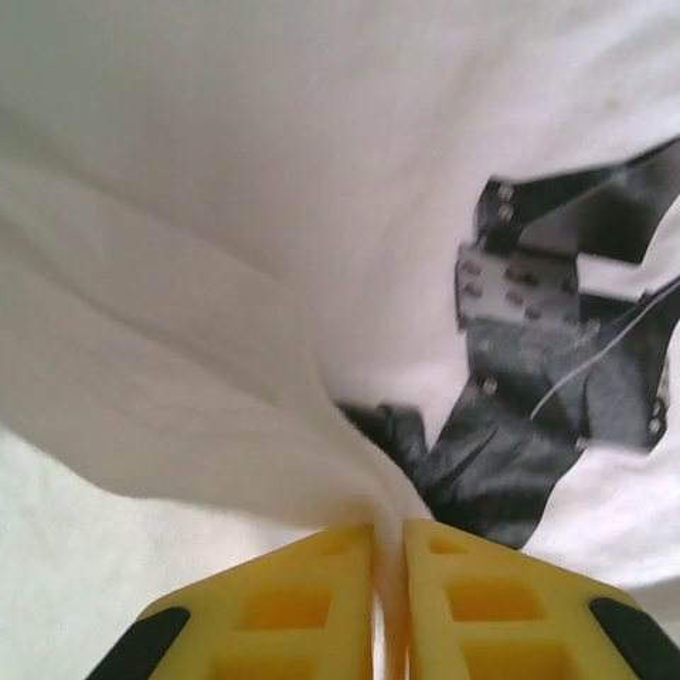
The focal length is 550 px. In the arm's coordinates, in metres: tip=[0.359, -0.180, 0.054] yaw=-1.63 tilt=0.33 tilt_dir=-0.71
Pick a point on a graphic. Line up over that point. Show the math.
Graphic: at (565, 354)
Spot straight below the gripper: (366, 484)
Error right in the picture: about 0.052 m
Error up in the picture: about 0.022 m
Picture right, in the arm's axes = (cos(yaw), sin(yaw)) = (cos(-1.63), sin(-1.63)) = (-0.059, -0.998)
Picture up, in the arm's axes = (-sin(yaw), cos(yaw)) = (0.998, -0.059)
Move = error right * picture right + error up * picture up = 0.052 * (-0.059, -0.998) + 0.022 * (0.998, -0.059) = (0.019, -0.053) m
New position = tip + move = (0.359, -0.180) + (0.019, -0.053) = (0.378, -0.233) m
Distance to move = sqrt(0.019^2 + (-0.053)^2) = 0.056 m
Lined up to begin with (within 0.02 m)? 0.056 >= 0.02, so no
